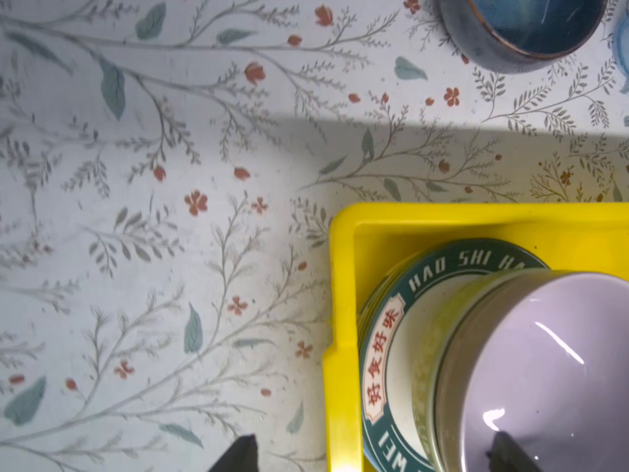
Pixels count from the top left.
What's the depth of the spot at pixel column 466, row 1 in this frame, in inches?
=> The camera is 9.3 inches from the spot at pixel column 466, row 1.
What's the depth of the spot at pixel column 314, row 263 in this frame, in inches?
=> The camera is 11.0 inches from the spot at pixel column 314, row 263.
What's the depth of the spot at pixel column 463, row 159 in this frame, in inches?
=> The camera is 11.7 inches from the spot at pixel column 463, row 159.
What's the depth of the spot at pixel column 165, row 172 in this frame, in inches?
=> The camera is 10.8 inches from the spot at pixel column 165, row 172.
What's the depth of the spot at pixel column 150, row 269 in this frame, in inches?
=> The camera is 10.6 inches from the spot at pixel column 150, row 269.
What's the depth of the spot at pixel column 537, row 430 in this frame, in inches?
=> The camera is 7.9 inches from the spot at pixel column 537, row 430.
